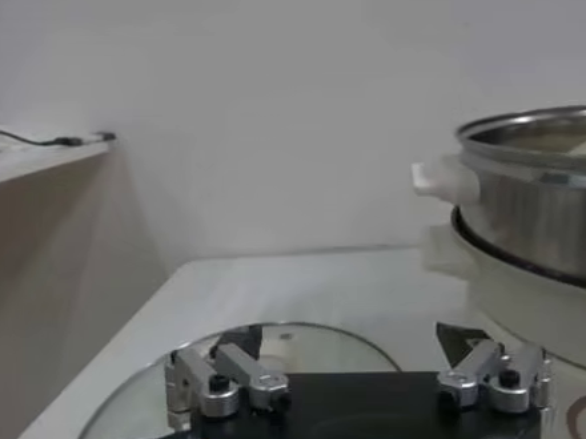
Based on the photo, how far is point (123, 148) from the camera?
0.713 metres

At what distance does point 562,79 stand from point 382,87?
0.249 m

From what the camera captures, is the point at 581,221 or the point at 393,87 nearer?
the point at 581,221

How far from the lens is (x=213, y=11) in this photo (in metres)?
0.632

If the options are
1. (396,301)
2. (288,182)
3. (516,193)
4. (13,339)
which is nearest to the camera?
(516,193)

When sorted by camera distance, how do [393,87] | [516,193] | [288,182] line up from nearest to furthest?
[516,193], [393,87], [288,182]

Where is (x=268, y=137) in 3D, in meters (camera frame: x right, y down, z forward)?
(-0.036, -0.124, 0.674)

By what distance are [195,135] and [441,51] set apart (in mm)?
382

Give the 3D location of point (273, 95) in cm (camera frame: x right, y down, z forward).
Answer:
(-2.7, -18.3, 65.4)

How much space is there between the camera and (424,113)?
2.054 feet

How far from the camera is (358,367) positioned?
410 mm

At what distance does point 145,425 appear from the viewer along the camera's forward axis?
0.384 metres

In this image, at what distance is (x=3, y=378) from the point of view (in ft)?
2.880

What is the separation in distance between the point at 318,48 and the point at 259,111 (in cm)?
12.5

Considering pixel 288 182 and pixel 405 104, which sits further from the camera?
pixel 288 182

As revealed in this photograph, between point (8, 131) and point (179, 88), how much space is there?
0.296 m

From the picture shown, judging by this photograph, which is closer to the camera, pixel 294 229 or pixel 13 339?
pixel 294 229

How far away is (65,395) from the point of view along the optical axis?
44.3 centimetres

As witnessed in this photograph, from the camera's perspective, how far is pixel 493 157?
26.1 cm

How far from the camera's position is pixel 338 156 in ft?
2.182

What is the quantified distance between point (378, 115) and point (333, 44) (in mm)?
118

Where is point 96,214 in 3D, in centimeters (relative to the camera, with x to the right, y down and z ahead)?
(-32.4, -0.7, 75.2)

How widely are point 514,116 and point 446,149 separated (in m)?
0.239
